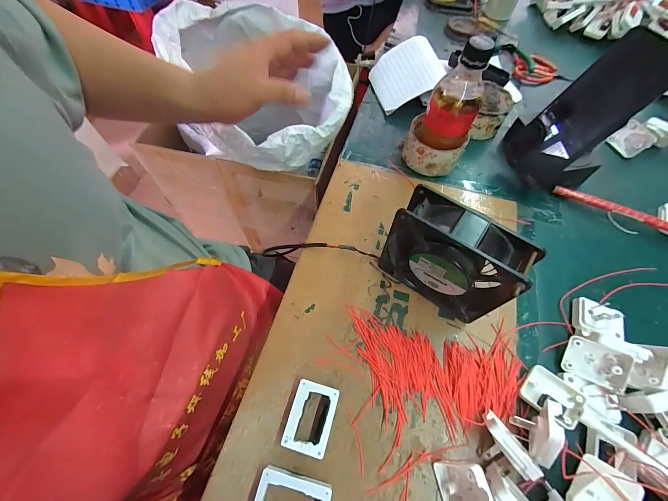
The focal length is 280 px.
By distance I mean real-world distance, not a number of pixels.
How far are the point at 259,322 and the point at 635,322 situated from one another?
1.497 feet

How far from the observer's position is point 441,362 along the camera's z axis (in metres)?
0.30

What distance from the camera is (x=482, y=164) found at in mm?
446

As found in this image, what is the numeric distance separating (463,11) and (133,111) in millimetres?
729

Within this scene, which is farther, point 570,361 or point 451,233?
point 570,361

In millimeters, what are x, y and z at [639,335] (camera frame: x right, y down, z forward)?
(340, 94, 317)

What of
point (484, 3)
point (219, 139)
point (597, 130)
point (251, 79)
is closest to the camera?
point (251, 79)

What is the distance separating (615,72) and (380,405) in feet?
1.46

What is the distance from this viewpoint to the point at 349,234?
0.37m

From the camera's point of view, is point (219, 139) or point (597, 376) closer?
point (597, 376)

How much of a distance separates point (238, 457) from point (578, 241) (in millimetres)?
476

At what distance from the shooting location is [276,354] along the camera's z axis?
30.3 cm

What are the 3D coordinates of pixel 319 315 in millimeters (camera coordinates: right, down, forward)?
(-17, 74, 321)

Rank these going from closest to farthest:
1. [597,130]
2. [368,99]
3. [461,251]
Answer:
1. [461,251]
2. [597,130]
3. [368,99]

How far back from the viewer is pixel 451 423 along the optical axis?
10.81 inches

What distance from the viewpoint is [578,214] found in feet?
1.31

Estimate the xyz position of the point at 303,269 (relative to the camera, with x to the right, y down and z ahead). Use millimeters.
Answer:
(-37, 24, 348)

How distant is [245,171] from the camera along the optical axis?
21.49 inches

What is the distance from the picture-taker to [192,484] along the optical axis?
327 millimetres

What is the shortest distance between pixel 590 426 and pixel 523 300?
0.418ft

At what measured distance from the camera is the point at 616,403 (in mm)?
271

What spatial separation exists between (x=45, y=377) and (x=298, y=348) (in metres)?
0.19

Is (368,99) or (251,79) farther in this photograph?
(368,99)
